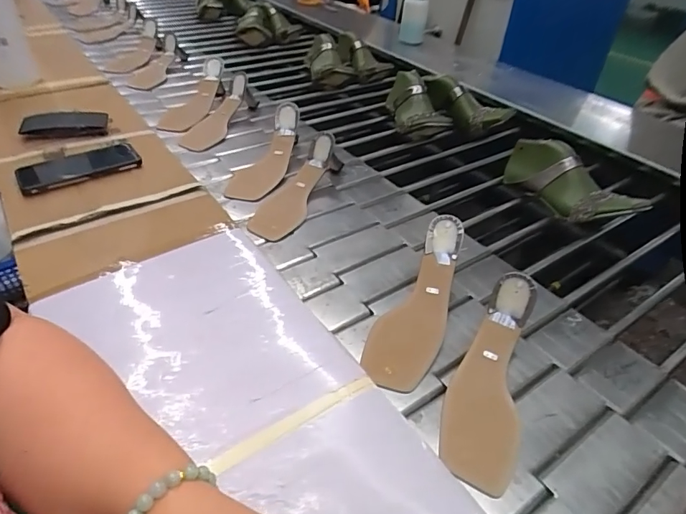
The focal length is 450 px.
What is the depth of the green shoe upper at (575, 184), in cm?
74.1
